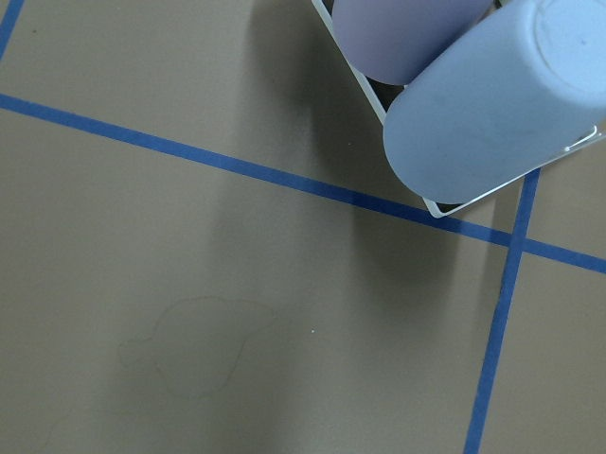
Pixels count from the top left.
- From the camera, how far is the spot at pixel (166, 260)?
- 303 mm.
- what's the real distance the spot at pixel (166, 260) to the spot at pixel (510, 44)
- 241 mm.
- From where the camera is, is the spot at pixel (126, 73) the more distant one compared to the spot at pixel (539, 108)? (yes/no)
- Yes.
- How far away from the viewer does the spot at pixel (98, 369) sit?
- 294 mm.
- How much distance lies between the spot at pixel (126, 73) and the spot at pixel (539, 108), point to point?
- 274 mm.
